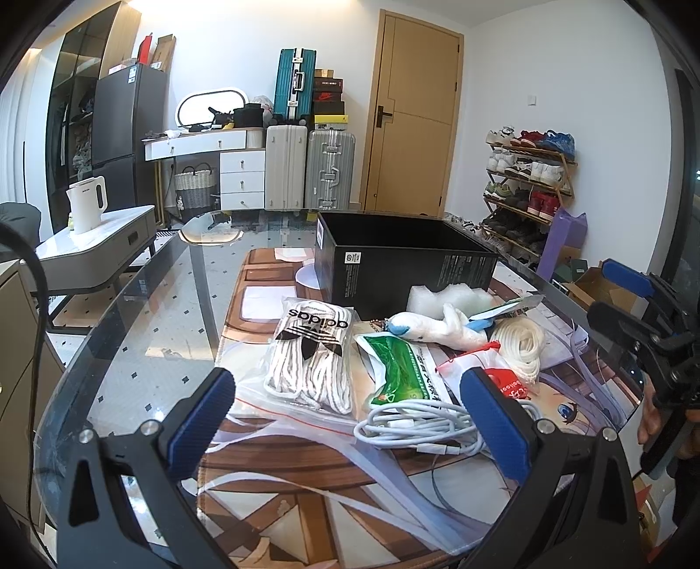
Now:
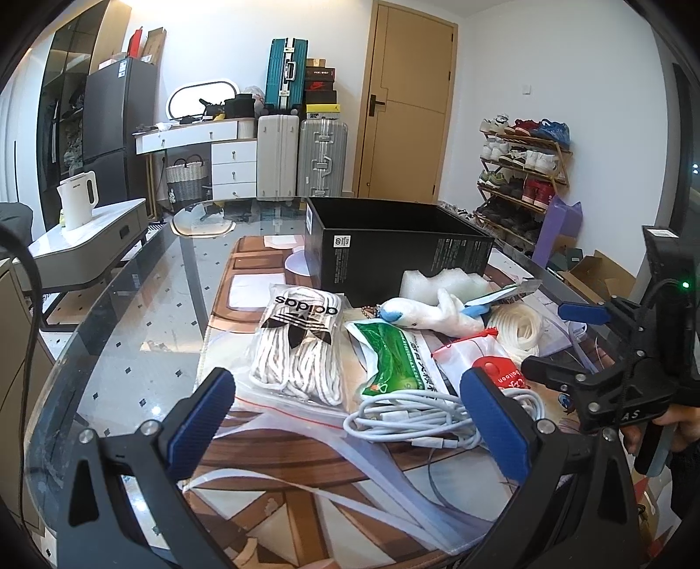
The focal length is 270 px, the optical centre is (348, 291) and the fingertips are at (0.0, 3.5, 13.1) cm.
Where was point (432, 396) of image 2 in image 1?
[437, 405]
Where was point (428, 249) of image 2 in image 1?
[434, 265]
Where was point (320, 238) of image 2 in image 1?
[331, 253]
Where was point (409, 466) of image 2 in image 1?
[414, 471]
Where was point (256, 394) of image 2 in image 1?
[271, 402]
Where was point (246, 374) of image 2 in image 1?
[261, 384]
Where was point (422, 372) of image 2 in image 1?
[427, 383]
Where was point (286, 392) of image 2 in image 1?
[299, 401]
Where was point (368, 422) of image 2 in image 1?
[376, 428]
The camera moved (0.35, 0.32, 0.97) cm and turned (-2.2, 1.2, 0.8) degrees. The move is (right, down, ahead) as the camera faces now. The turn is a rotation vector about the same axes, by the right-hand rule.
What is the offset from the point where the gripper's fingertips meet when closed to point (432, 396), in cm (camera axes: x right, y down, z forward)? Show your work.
In image 1: (437, 405)
Lens distortion: too large to triangulate
Depth ≈ 13.6 cm
Right of the camera ≈ 4.6 cm
Down from the camera ≈ 5.8 cm
From the fingertips = (right, down, depth) − fingertips = (4.6, 5.8, 13.6) − (0.0, 3.5, 13.1) = (4.6, 2.3, 0.5) cm
Between the fingers? no
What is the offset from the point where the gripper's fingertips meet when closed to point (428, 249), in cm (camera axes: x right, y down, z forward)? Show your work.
In image 1: (434, 265)
Lens distortion: small
Without the rotation = (434, 265) rotated by (2.2, -1.2, -0.8) degrees = (428, 254)
Disparity in y = 254 − 249 = 5 px, too small to triangulate
Depth ≈ 22.9 cm
Right of the camera ≈ 7.0 cm
Down from the camera ≈ -3.7 cm
From the fingertips = (right, down, depth) − fingertips = (7.0, -3.7, 22.9) − (0.0, 3.5, 13.1) = (7.0, -7.2, 9.8) cm
Between the fingers? no
